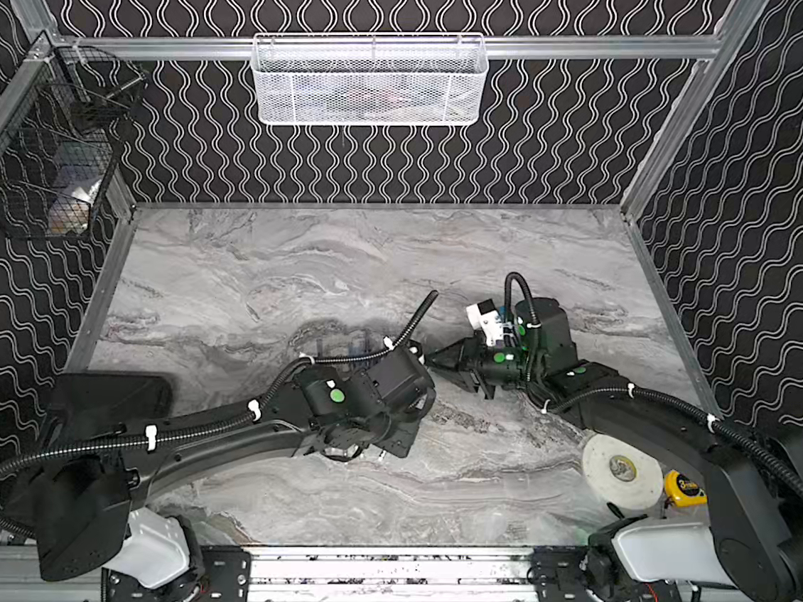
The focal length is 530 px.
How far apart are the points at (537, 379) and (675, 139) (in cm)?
70.6
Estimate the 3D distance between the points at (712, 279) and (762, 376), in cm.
19.7
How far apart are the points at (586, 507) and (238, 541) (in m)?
0.537
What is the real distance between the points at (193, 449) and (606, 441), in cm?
71.8
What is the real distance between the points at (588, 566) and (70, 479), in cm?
64.1
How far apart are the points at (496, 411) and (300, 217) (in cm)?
59.2
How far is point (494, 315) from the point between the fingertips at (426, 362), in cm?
13.0
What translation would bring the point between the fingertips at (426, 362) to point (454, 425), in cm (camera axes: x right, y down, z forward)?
5.8, 12.0, 6.7
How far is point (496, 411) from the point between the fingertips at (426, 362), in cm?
18.7
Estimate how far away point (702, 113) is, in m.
1.030
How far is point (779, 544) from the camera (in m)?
0.427
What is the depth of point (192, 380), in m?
0.962
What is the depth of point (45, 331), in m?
0.955
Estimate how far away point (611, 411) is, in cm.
59.5
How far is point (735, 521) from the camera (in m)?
0.444
